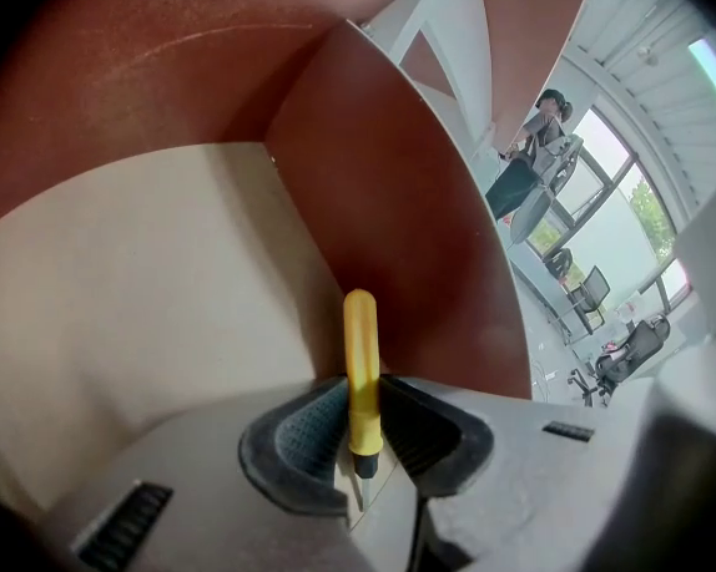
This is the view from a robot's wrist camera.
Which is closest to the camera between pixel (283, 207) and pixel (342, 409)?

Pixel (342, 409)

Please verify whether the lens is less than 14 cm from pixel (251, 206).

Yes

Depth of the screwdriver from the viewer?

10.2 cm

